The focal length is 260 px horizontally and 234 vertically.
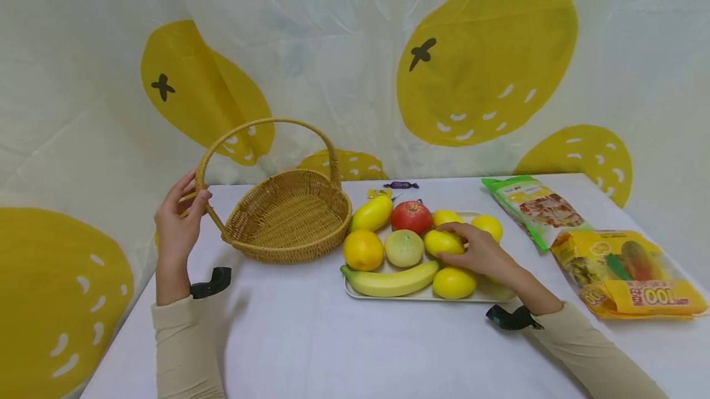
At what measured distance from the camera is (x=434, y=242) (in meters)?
0.477

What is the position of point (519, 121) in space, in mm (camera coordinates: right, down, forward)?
(377, -189, 576)

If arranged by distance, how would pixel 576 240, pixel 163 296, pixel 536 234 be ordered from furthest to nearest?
pixel 536 234, pixel 576 240, pixel 163 296

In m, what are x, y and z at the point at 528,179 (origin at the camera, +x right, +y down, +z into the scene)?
(0.425, -0.051, 0.614)

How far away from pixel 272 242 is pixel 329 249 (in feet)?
0.434

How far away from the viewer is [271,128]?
0.584 metres

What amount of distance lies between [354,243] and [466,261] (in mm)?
190

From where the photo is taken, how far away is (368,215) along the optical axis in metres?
0.531

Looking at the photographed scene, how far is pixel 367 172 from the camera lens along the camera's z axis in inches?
26.93

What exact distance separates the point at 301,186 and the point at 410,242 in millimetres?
326

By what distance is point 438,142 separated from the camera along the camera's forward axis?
617mm

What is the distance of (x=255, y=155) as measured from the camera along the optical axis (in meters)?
0.646

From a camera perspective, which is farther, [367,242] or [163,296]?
[367,242]

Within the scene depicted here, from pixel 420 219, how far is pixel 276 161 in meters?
0.389

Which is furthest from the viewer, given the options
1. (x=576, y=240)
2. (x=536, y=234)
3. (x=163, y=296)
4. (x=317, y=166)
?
(x=317, y=166)

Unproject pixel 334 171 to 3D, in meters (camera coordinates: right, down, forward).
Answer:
(-0.031, -0.063, 0.539)

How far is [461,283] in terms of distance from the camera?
430 millimetres

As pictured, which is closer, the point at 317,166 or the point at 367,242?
the point at 367,242

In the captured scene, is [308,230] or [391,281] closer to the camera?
[391,281]

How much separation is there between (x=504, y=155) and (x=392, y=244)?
414 millimetres

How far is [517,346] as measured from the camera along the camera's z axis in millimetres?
387

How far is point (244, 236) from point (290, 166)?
0.222 metres

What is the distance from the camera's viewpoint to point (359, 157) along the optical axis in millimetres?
646
